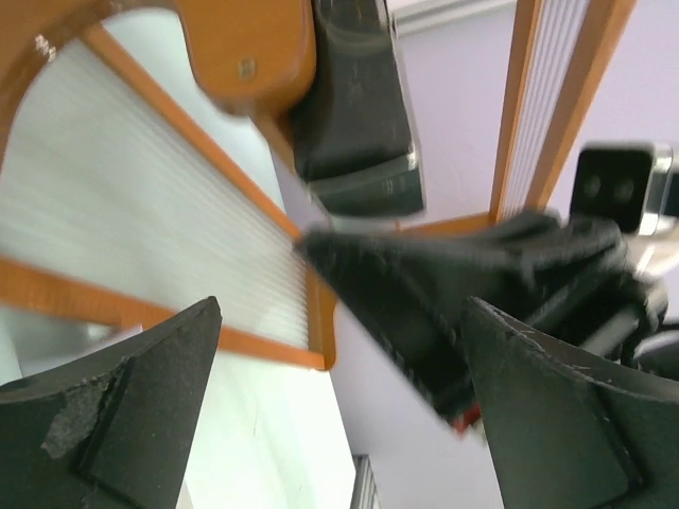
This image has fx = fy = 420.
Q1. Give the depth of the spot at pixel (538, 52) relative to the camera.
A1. 27.5 centimeters

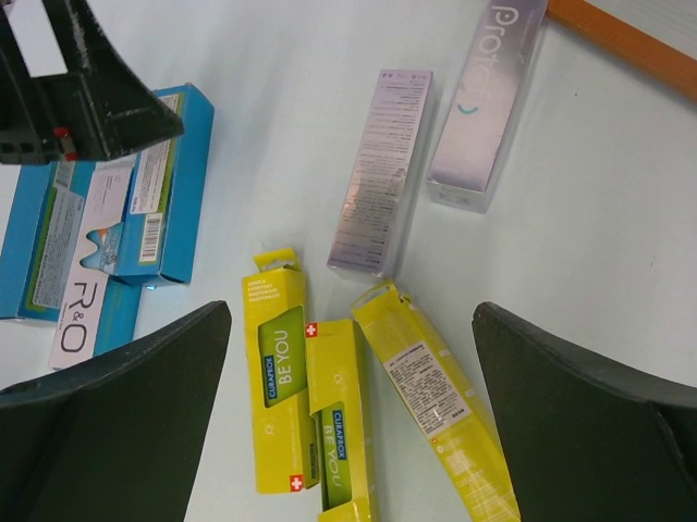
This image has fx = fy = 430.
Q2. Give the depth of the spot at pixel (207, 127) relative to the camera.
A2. 41.7 centimeters

